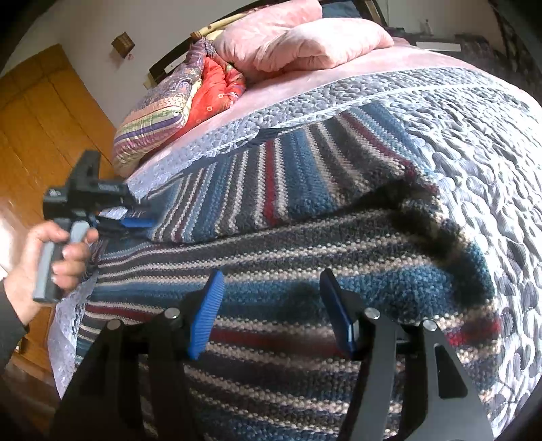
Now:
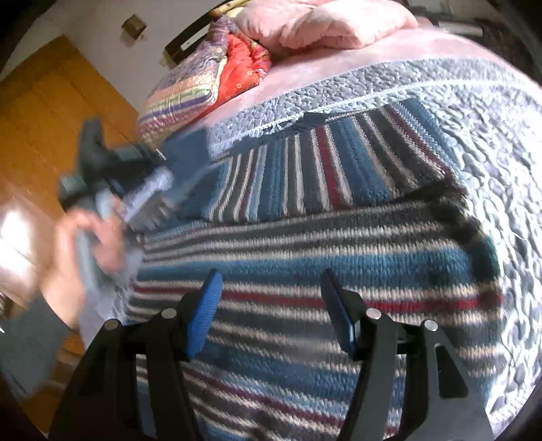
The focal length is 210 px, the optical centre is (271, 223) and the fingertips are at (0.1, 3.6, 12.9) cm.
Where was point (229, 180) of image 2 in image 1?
[176, 200]
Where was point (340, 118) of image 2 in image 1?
[293, 130]
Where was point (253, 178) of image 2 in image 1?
[196, 197]
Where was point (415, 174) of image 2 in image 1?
[366, 174]
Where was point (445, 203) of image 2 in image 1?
[409, 208]
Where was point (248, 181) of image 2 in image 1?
[191, 200]
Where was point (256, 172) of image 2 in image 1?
[201, 190]
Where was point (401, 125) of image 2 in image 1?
[356, 127]
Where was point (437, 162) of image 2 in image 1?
[395, 157]
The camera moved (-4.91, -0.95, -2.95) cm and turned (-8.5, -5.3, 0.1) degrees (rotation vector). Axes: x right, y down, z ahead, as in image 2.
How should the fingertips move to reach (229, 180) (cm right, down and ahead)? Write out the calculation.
In image 1: (176, 200)
Lens distortion: too large to triangulate
Depth by eye ≈ 32.7 cm
Right of the camera ≈ -6.7 cm
Down from the camera ≈ -6.9 cm
From the fingertips = (right, down, depth) − fingertips = (-6.7, -6.9, 32.7) − (0.1, 3.6, 12.9) = (-6.8, -10.5, 19.8) cm
Between the fingers? no
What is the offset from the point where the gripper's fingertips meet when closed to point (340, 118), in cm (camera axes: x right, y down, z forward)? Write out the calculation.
In image 1: (293, 130)
Lens distortion: too large to triangulate
Depth by eye ≈ 27.7 cm
Right of the camera ≈ 10.5 cm
Down from the camera ≈ -16.0 cm
From the fingertips = (right, down, depth) − fingertips = (10.5, -16.0, 27.7) − (0.1, 3.6, 12.9) = (10.4, -19.6, 14.8) cm
Between the fingers? no
